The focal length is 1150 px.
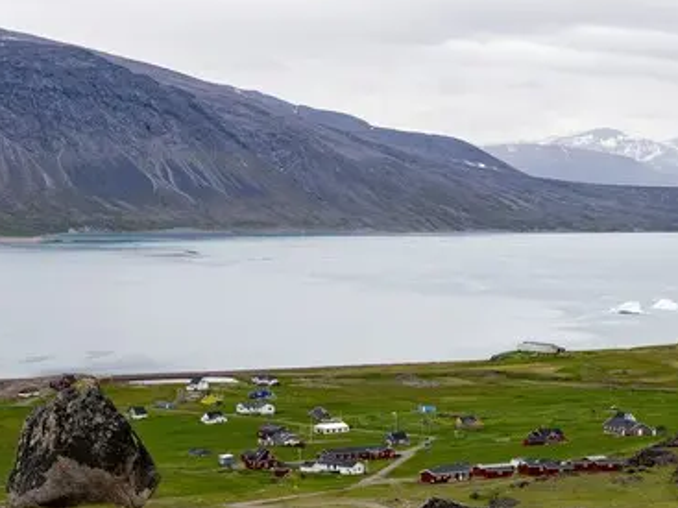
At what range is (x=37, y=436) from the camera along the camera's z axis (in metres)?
38.5

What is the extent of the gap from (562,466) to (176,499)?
2539cm

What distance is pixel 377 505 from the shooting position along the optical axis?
190ft

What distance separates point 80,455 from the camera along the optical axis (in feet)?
125

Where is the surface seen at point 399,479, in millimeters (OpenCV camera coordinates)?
(4268, 15568, 80349)

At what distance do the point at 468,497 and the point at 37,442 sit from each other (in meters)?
27.3

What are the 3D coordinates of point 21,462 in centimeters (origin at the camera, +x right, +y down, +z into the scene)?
(-1032, 680, 3890)

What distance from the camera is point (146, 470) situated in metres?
40.0

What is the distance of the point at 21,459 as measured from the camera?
1539 inches

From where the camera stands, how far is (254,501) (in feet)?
224

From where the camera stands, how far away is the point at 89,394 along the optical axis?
38292mm

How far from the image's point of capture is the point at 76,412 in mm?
38057

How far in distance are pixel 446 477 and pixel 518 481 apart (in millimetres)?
11032

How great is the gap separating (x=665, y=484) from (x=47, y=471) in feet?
110

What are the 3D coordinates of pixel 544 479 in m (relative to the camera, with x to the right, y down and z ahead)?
(11.61, 12.74, 65.07)

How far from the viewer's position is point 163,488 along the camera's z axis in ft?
250
